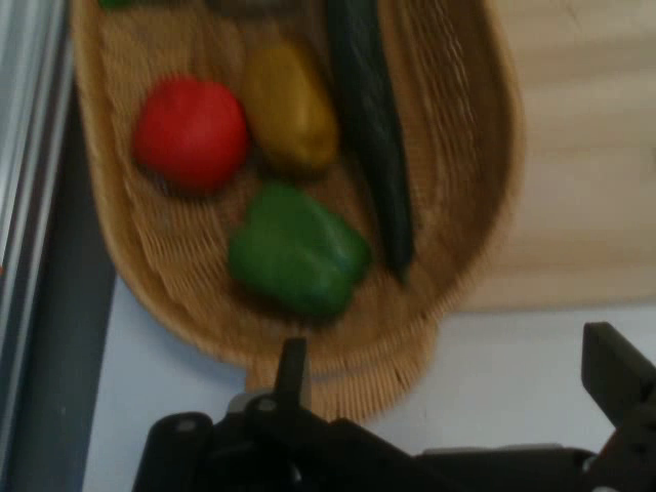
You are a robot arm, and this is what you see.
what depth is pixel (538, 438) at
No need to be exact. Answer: Pixel (538, 438) sits about 0.38 m away.
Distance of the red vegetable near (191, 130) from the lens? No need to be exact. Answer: Maybe 0.40 m.
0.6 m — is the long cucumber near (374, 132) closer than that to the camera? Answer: Yes
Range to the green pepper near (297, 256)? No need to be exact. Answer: I'd say 0.37 m.
